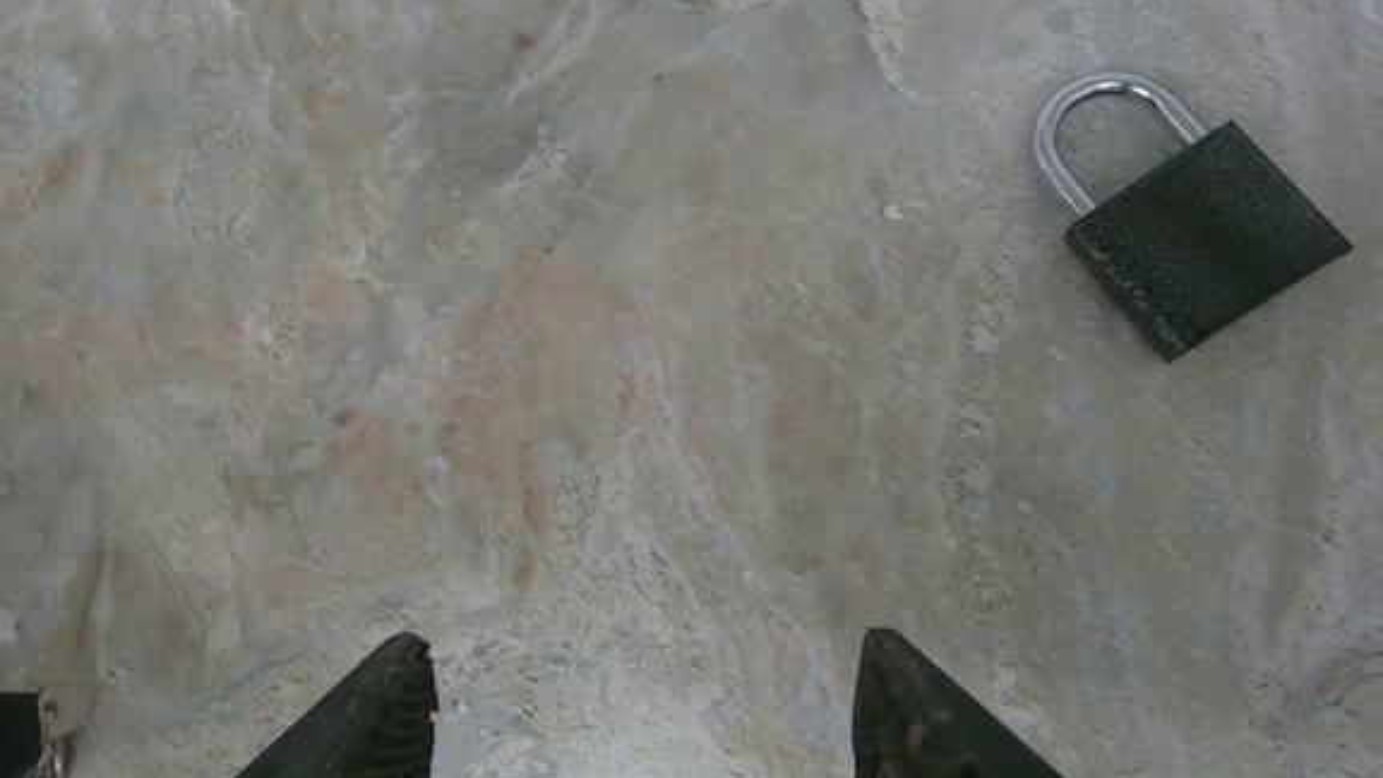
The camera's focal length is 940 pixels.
What's the biggest dimension of the padlock at pixel (1208, 234)? Give it in cm. Tell me briefly.
Roughly 5.1 cm.
When you look at this picture and think about how far things are from the camera, which would you say is nearer, the key or the padlock at pixel (1208, 234)? Tell me briefly.
That's the padlock.
is the padlock at pixel (1208, 234) over 2 cm wide
Return a boolean.
true
